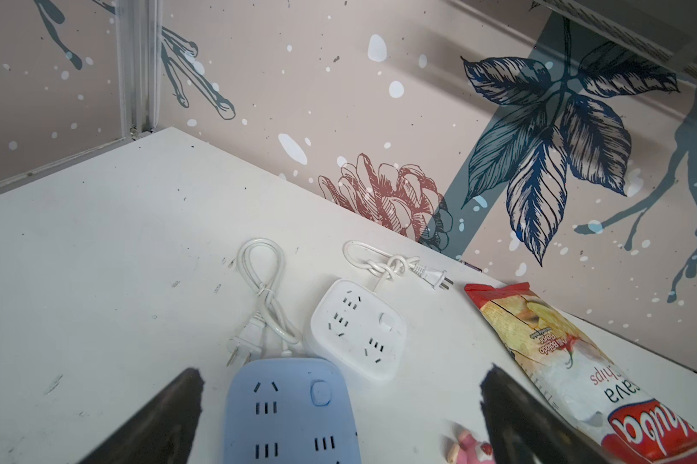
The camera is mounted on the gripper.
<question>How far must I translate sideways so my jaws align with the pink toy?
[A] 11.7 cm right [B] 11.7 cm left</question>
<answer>A</answer>
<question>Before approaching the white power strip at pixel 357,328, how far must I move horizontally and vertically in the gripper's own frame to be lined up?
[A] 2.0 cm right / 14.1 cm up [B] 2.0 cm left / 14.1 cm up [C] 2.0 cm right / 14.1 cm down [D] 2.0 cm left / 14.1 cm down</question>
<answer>C</answer>
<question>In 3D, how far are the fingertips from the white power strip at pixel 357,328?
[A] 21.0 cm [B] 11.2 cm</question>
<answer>A</answer>
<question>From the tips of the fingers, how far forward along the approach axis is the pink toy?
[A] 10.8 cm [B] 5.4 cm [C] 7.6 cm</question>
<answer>C</answer>
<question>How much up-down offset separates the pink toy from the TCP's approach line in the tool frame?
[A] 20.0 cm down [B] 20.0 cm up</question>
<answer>A</answer>
